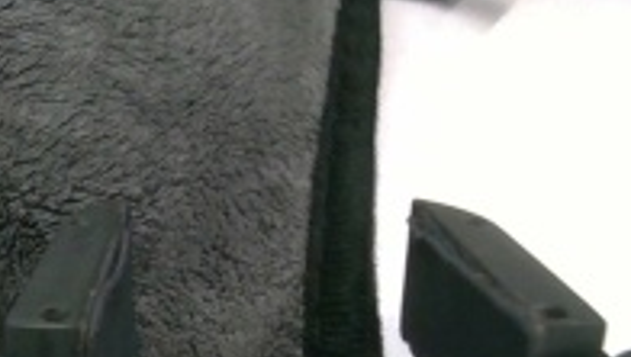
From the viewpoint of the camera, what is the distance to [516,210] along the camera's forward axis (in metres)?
0.16

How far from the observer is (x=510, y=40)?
0.18 metres

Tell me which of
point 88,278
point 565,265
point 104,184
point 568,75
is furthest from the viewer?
point 568,75

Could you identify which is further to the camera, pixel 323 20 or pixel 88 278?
pixel 323 20

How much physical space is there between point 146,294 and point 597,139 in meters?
0.12

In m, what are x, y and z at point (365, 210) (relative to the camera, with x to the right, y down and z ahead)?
(0.008, 0.006, 0.125)

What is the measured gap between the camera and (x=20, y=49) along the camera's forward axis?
117mm

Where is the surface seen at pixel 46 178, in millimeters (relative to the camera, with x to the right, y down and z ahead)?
(-38, 0, 94)

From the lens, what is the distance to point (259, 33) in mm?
134

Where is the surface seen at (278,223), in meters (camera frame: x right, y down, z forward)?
(-0.005, 0.006, 0.097)

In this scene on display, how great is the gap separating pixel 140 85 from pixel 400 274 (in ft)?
0.19

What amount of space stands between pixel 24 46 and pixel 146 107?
31mm

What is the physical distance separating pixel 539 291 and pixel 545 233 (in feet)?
0.27

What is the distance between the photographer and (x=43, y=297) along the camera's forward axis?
0.224 feet

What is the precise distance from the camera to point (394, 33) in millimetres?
172

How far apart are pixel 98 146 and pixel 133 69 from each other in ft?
0.08

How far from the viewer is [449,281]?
0.274ft

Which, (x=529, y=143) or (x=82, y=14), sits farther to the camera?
(x=529, y=143)

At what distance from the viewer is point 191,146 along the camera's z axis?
0.10 metres

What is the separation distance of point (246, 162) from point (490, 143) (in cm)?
7.9

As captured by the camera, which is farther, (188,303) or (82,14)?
(82,14)

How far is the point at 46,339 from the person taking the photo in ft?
0.21

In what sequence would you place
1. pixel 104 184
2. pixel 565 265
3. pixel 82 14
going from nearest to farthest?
pixel 104 184 < pixel 82 14 < pixel 565 265
